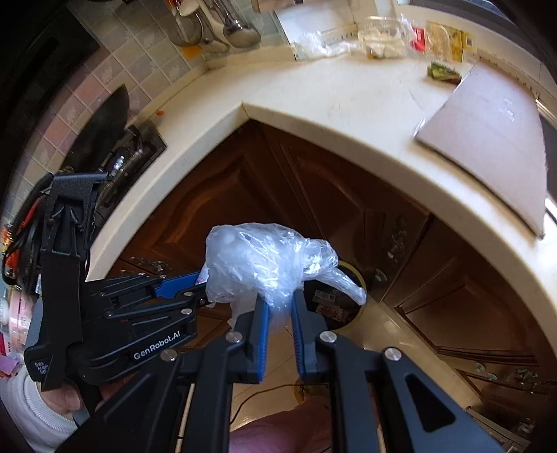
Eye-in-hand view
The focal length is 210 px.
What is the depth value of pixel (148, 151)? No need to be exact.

It's about 38 cm away.

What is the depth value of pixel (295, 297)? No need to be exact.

It's about 11 cm away.

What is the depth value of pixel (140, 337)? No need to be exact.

It's about 9 cm away.

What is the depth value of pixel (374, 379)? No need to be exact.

It's about 6 cm away.

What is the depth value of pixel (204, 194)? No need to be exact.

It's about 41 cm away.

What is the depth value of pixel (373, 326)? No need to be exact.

It's about 73 cm away.

